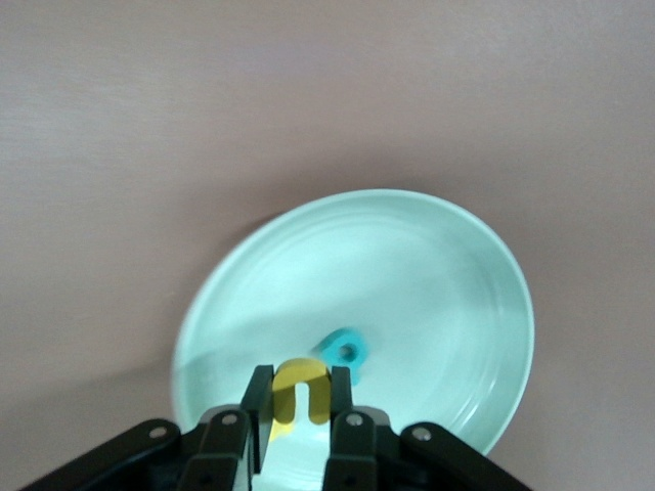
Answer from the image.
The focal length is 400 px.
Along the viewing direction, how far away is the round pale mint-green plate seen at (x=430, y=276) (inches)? In camera coordinates, the round pale mint-green plate seen at (x=430, y=276) has a depth of 9.1 inches.
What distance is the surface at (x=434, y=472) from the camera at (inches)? Along the camera's viewing axis, the surface at (x=434, y=472) is 3.8 inches out.
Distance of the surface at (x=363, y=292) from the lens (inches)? Looking through the camera, the surface at (x=363, y=292) is about 8.9 inches away.
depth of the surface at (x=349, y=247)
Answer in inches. The camera's distance to the surface at (x=349, y=247) comes out to 8.5 inches.
